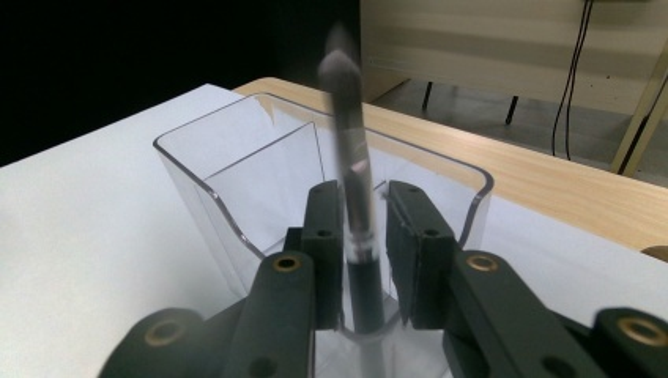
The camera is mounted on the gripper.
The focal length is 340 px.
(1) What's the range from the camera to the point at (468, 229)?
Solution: The camera is 9.8cm from the point at (468, 229).
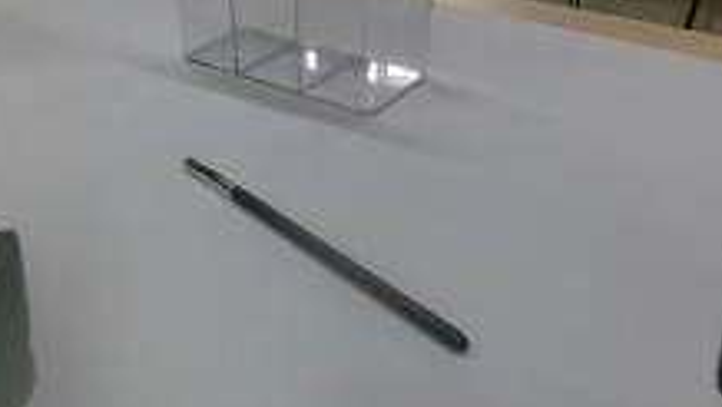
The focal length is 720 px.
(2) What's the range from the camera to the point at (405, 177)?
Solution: The camera is 30.1cm from the point at (405, 177).
